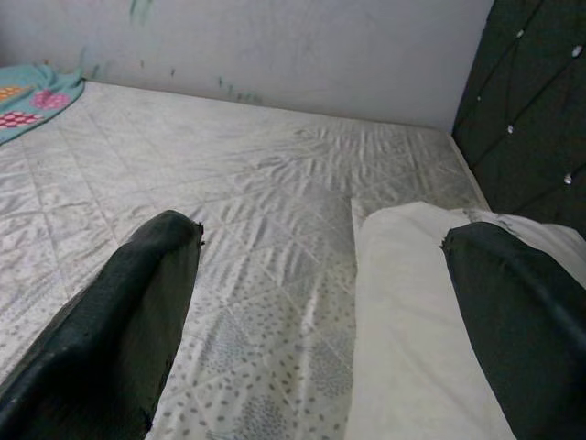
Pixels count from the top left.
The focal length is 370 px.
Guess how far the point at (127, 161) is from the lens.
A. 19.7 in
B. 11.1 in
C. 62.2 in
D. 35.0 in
D.
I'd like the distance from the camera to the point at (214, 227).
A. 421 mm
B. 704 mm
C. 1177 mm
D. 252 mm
B.
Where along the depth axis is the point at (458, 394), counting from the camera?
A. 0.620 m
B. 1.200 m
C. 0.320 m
C.
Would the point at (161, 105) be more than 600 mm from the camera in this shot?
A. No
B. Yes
B.
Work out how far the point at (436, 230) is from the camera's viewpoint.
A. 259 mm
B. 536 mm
B.
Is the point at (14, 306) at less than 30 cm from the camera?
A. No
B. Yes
A.
